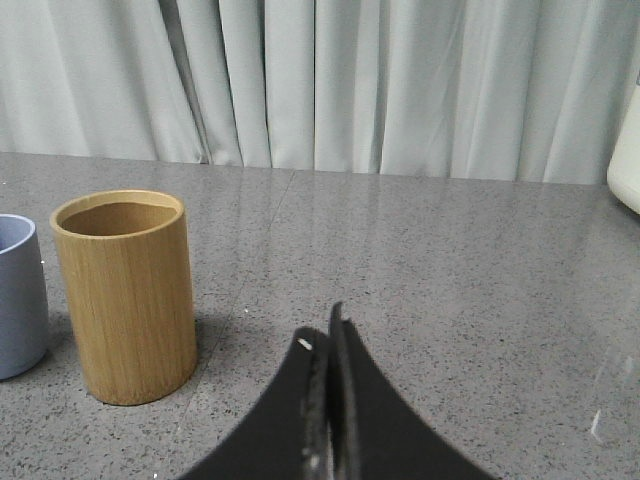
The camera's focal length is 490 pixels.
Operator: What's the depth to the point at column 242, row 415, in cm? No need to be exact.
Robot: 34cm
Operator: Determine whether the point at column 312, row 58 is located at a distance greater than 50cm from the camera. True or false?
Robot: True
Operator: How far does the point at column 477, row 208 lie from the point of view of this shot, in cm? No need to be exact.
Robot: 68cm
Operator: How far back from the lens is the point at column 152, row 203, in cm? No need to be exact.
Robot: 36cm
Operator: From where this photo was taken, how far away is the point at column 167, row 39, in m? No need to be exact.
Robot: 0.73m
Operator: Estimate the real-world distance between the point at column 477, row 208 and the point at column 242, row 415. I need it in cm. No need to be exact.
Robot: 46cm
